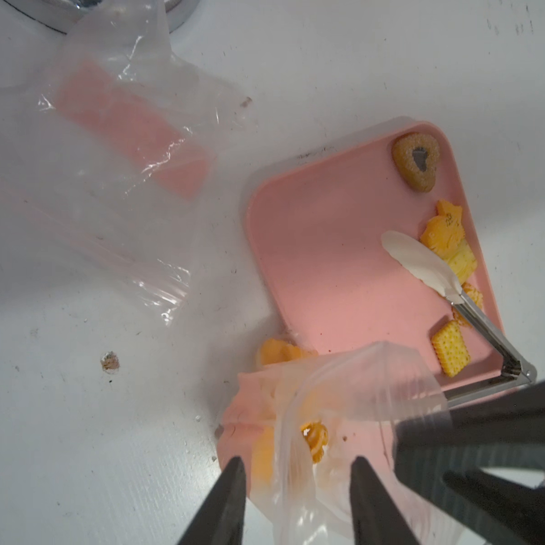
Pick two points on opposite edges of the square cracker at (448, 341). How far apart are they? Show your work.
True size: about 4.7 cm
Edges: (442, 326), (460, 370)
Size in the image = sqrt((460 - 442)^2 + (370 - 326)^2) = 48 px
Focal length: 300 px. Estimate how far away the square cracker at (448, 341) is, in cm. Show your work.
Distance = focal length * true size / size in the image = 300 * 4.7 / 48 = 29.4 cm
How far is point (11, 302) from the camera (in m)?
0.137
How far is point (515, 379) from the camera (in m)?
0.305
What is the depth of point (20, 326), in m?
0.139
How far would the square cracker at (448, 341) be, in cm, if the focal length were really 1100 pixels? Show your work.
Distance = focal length * true size / size in the image = 1100 * 4.7 / 48 = 107.7 cm
